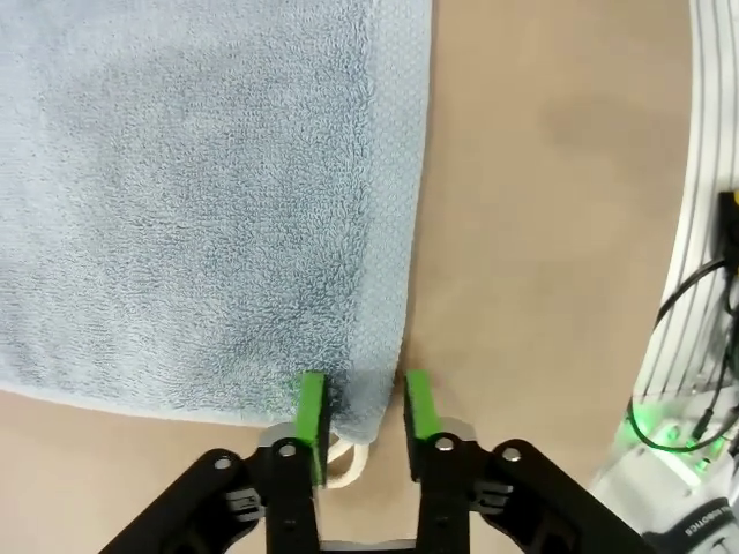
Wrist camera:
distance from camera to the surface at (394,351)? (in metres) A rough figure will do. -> 0.16 metres.
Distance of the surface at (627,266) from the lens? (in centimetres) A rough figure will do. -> 15 centimetres.
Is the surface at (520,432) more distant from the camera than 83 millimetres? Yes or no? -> Yes.
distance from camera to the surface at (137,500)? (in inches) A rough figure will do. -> 7 inches.
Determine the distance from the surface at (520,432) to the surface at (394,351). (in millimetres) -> 76 millimetres.
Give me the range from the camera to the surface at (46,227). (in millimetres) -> 127 millimetres.
